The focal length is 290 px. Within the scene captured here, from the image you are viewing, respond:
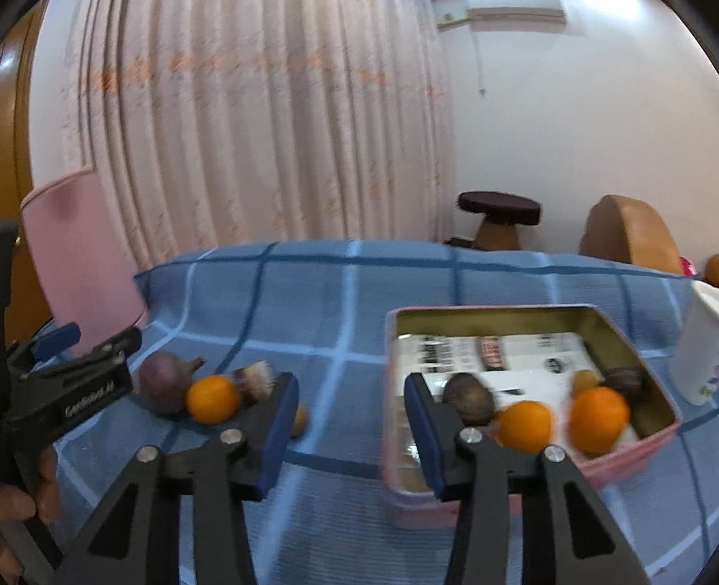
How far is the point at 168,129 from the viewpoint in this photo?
0.728 metres

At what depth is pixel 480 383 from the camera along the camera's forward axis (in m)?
0.173

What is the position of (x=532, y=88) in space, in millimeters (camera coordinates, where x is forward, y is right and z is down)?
(1545, 1354, -1598)

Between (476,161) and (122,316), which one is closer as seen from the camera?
(122,316)

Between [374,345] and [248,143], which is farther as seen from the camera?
[248,143]

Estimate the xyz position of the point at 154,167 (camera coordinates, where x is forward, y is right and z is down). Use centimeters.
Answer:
(71.2, -65.9, -41.9)

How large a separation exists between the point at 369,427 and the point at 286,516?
0.273 feet

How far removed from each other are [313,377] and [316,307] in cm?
8.3

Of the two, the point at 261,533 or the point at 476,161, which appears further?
the point at 476,161

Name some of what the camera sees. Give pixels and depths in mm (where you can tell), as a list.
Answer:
- stool (498, 217): 1766 mm
- pink tin box (610, 472)
- brown-white fruit (255, 379): 188 mm
- white cup (708, 348)
- purple fruit (165, 377): 175 mm

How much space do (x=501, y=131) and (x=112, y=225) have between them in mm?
2511

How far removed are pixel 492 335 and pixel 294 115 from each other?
4.162 ft

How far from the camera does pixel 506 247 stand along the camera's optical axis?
183.5cm

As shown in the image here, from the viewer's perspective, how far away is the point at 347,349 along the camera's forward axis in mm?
256

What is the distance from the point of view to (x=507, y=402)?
0.186 metres

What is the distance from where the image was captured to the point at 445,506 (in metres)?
0.098

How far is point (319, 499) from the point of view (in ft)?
0.445

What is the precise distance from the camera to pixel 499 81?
168.2 centimetres
